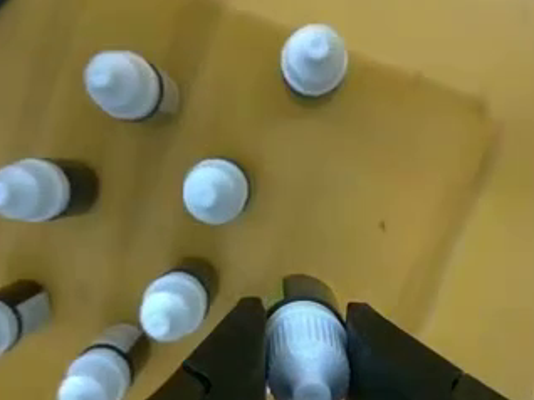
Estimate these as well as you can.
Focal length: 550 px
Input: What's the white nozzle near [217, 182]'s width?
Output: 0.7 inches
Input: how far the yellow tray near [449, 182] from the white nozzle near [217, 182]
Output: 3.2 inches
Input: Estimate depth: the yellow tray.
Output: 7.0 inches
